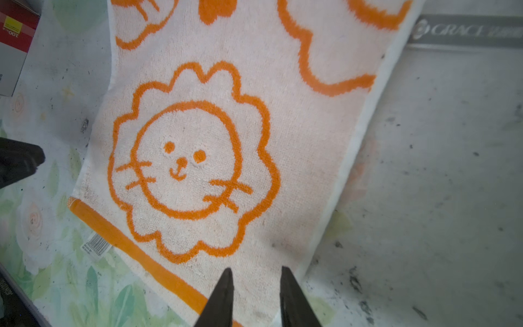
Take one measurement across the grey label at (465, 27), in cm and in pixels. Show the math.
Physical size: about 1.5 cm
Edge pixels: (465, 45), (466, 15)
Apparent size = sqrt((466 - 465)^2 + (45 - 15)^2) = 30 px
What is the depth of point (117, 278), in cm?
19.2
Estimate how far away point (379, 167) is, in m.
0.111
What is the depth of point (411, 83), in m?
0.106
